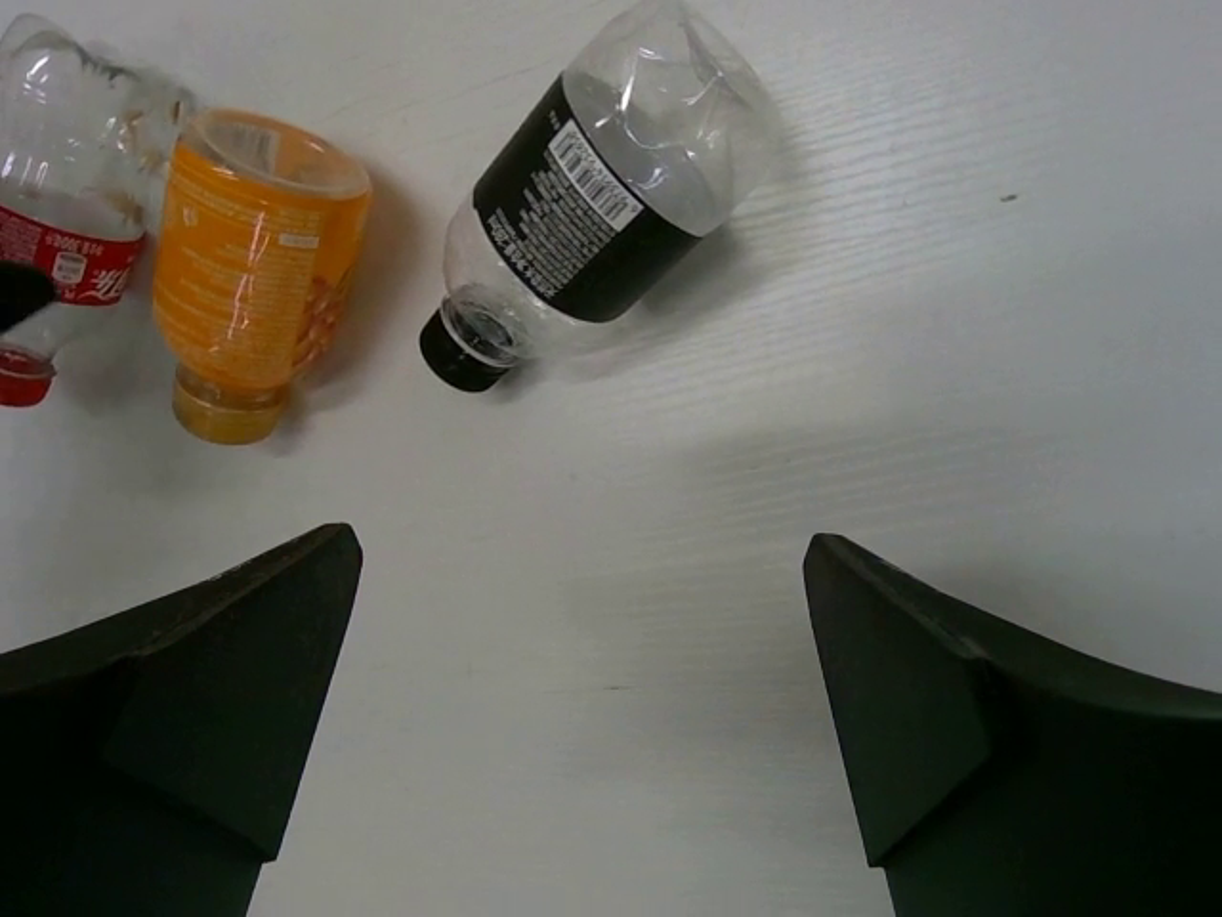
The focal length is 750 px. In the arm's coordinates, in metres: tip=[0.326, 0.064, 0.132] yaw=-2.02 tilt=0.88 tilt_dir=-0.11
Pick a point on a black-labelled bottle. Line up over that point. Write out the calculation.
Black-labelled bottle: pixel (642, 148)
Spot straight below the gripper: (723, 494)
Gap right in the picture ≈ -0.005 m
Gap up in the picture ≈ 0.096 m
Picture right, in the arm's axes = (cos(yaw), sin(yaw)) = (cos(-2.02), sin(-2.02)) = (-0.434, -0.901)
Picture up, in the arm's axes = (-sin(yaw), cos(yaw)) = (0.901, -0.434)
Move = gap right × picture right + gap up × picture up = -0.005 × (-0.434, -0.901) + 0.096 × (0.901, -0.434) = (0.089, -0.037) m
New position = tip + move = (0.326, 0.064) + (0.089, -0.037) = (0.415, 0.027) m
Distance to move = √(0.089² + (-0.037)²) = 0.096 m
Already lined up (within 0.02 m)? 0.096 ≥ 0.02, so no
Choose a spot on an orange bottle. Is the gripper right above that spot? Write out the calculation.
Orange bottle: pixel (264, 214)
Spot straight below the gripper: (723, 494)
Gap right in the picture ≈ -0.131 m
Gap up in the picture ≈ 0.090 m
Picture right, in the arm's axes = (cos(yaw), sin(yaw)) = (cos(-2.02), sin(-2.02)) = (-0.434, -0.901)
Picture up, in the arm's axes = (-sin(yaw), cos(yaw)) = (0.901, -0.434)
Move = gap right × picture right + gap up × picture up = -0.131 × (-0.434, -0.901) + 0.090 × (0.901, -0.434) = (0.138, 0.079) m
New position = tip + move = (0.326, 0.064) + (0.138, 0.079) = (0.464, 0.143) m
Distance to move = √(0.138² + 0.079²) = 0.159 m
Lined up (within 0.02 m)? 0.159 ≥ 0.02, so no
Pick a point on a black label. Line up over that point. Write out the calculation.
Black label: pixel (566, 224)
Spot straight below the gripper: (723, 494)
Gap right in the picture ≈ -0.028 m
Gap up in the picture ≈ 0.080 m
Picture right, in the arm's axes = (cos(yaw), sin(yaw)) = (cos(-2.02), sin(-2.02)) = (-0.434, -0.901)
Picture up, in the arm's axes = (-sin(yaw), cos(yaw)) = (0.901, -0.434)
Move = gap right × picture right + gap up × picture up = -0.028 × (-0.434, -0.901) + 0.080 × (0.901, -0.434) = (0.084, -0.009) m
New position = tip + move = (0.326, 0.064) + (0.084, -0.009) = (0.410, 0.055) m
Distance to move = √(0.084² + (-0.009)²) = 0.084 m
Already lined up (within 0.02 m)? 0.084 ≥ 0.02, so no
